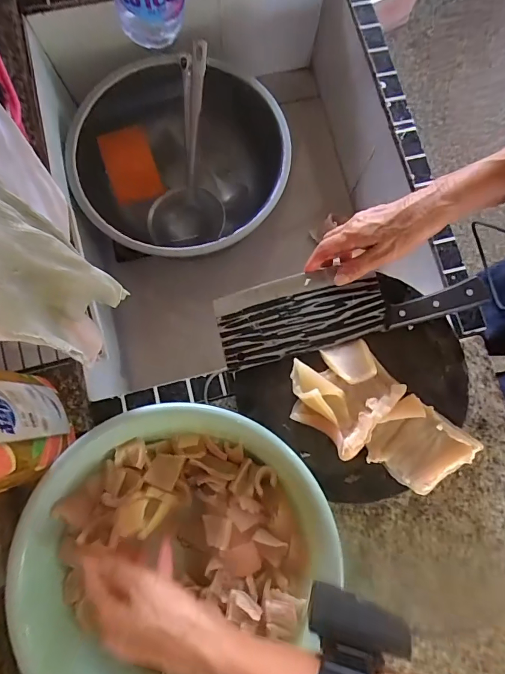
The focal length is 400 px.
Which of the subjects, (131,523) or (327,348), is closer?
(131,523)

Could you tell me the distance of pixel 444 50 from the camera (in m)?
1.18

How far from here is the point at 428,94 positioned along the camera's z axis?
1.20 m

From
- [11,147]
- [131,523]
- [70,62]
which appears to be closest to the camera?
[11,147]

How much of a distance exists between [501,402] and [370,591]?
269 mm

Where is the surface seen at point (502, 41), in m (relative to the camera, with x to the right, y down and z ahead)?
(0.733, -0.865, 1.170)

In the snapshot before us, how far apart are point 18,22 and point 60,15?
0.06m

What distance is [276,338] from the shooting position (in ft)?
1.49

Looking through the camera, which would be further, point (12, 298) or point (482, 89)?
point (482, 89)

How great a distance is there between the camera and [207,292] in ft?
2.35

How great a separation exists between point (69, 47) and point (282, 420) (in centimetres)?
64.4

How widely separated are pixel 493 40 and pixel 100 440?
151.2 cm

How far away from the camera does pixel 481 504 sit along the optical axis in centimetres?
46.5

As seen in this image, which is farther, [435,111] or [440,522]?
[435,111]

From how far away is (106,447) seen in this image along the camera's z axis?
1.333 feet

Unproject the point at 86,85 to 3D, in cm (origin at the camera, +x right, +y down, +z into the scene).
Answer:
(-28.0, -42.5, 67.3)

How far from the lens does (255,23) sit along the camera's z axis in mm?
654

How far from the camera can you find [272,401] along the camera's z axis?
1.455ft

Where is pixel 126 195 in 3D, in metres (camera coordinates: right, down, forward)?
(-0.196, -0.220, 0.620)

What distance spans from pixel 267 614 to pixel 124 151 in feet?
1.97

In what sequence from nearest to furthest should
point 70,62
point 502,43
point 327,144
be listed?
point 70,62, point 327,144, point 502,43

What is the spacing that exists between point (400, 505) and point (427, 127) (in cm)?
115.0

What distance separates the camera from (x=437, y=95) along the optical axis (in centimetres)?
119.7
